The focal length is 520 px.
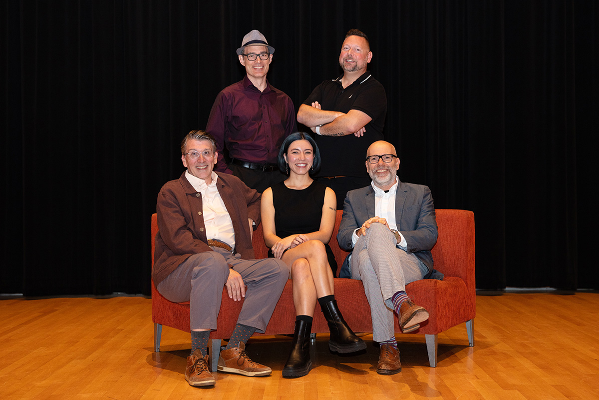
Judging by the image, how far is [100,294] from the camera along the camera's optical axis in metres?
4.78

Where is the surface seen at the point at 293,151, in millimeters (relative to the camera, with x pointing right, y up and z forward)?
(-36, 281, 3029)

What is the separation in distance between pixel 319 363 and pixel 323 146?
1.38 meters

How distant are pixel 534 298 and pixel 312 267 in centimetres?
285

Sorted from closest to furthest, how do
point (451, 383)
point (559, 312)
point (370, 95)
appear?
point (451, 383) → point (370, 95) → point (559, 312)

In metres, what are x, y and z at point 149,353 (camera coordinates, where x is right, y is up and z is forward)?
(-0.84, -0.86, 2.91)

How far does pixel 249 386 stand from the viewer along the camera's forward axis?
233 centimetres

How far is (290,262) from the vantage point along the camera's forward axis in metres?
2.71

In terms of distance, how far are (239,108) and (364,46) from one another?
2.98 ft

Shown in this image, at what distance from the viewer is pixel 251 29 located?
4879 mm

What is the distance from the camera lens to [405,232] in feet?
9.11

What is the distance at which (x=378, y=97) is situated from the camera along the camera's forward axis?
3.32 meters

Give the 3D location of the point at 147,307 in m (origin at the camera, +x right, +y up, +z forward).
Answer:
(-1.26, -0.89, 4.32)

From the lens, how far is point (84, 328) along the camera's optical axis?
3.52 meters

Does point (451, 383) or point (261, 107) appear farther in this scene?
point (261, 107)

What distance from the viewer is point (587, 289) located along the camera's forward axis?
16.2 feet

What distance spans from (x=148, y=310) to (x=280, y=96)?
204 centimetres

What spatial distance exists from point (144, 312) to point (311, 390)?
2.27 meters

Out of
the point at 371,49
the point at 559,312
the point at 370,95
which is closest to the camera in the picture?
the point at 370,95

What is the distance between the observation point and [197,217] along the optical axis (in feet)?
8.92

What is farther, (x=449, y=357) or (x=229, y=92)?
(x=229, y=92)

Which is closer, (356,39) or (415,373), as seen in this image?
(415,373)

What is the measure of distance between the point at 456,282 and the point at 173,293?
149 cm
